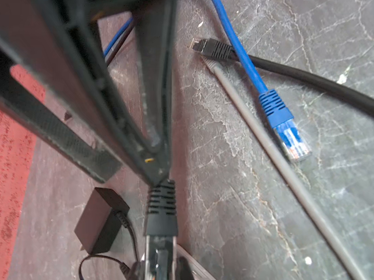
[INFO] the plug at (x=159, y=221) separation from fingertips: 22 mm
